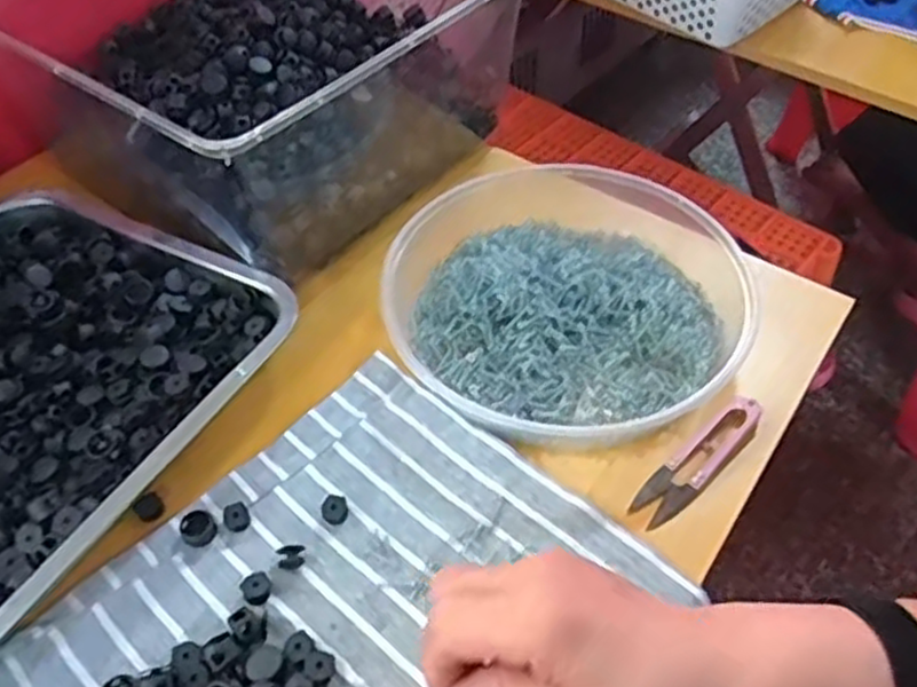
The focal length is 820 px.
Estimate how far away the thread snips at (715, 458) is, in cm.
46.1
